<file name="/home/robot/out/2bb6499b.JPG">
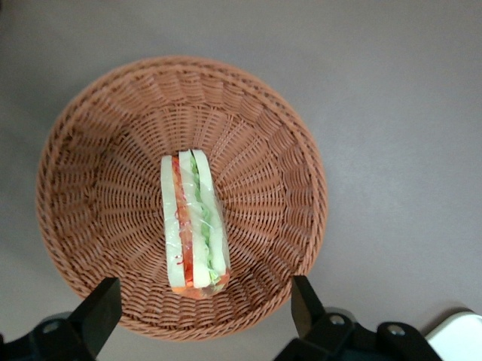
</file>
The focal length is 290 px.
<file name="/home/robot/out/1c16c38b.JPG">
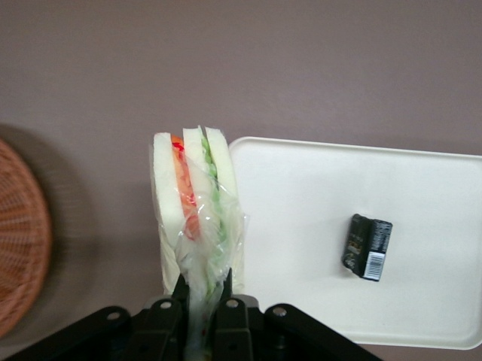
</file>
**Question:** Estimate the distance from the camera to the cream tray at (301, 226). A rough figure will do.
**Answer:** 15 inches

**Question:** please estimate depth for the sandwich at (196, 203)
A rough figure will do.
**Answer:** 6 inches

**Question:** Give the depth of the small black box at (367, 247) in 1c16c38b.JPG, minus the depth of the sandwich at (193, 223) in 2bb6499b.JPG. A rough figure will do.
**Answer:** 4 inches

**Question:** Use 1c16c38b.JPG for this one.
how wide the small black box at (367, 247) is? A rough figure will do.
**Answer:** 2 inches

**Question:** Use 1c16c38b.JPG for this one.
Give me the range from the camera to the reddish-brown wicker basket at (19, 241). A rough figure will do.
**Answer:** 15 inches

